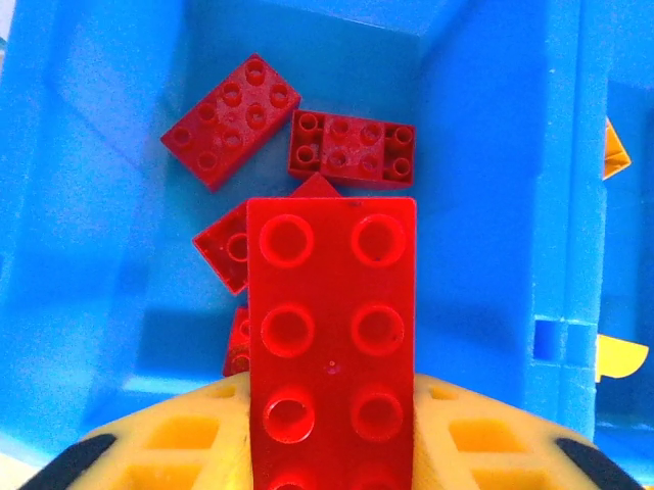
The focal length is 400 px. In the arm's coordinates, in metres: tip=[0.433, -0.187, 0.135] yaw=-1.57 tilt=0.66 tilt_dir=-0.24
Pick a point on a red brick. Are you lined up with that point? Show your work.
Red brick: pixel (332, 327)
Going straight down, the gripper lands at: (331, 370)
Offset right in the picture ≈ -0.004 m
Offset up in the picture ≈ 0.012 m
Picture right, in the arm's axes = (cos(yaw), sin(yaw)) = (cos(-1.57), sin(-1.57)) = (0.001, -1.000)
Picture up, in the arm's axes = (-sin(yaw), cos(yaw)) = (1.000, 0.001)
Move = offset right × picture right + offset up × picture up = -0.004 × (0.001, -1.000) + 0.012 × (1.000, 0.001) = (0.012, 0.004) m
Goal = tip + move = (0.433, -0.187) + (0.012, 0.004) = (0.445, -0.183) m
Length of the move = √(0.012² + 0.004²) = 0.013 m
Lined up (within 0.02 m)? 0.013 < 0.02, so yes
